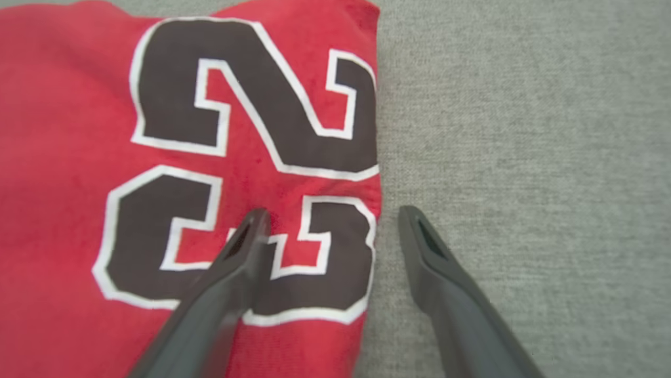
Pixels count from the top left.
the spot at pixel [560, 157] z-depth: 101mm
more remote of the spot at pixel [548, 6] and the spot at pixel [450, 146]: the spot at pixel [548, 6]
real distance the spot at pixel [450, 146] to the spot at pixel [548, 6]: 88mm
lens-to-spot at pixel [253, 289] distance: 86mm
